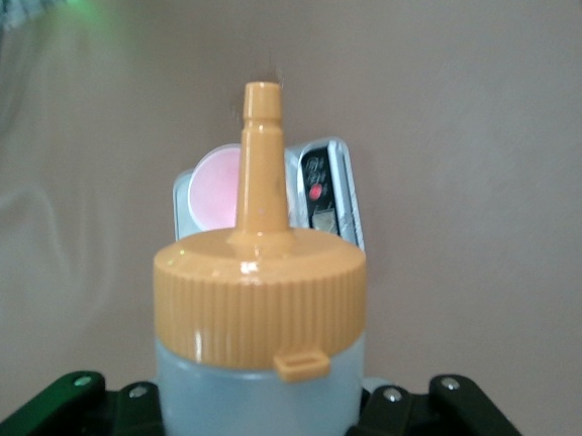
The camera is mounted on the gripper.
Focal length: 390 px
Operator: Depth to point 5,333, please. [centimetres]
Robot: 54.4 centimetres.
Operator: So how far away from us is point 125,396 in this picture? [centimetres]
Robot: It's about 10.9 centimetres away.
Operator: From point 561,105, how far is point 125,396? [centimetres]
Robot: My estimate is 42.4 centimetres.
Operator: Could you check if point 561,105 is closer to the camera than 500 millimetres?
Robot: yes
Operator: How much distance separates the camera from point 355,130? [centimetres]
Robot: Somewhere near 42.6 centimetres.
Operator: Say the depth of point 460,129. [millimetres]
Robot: Maybe 389 millimetres.
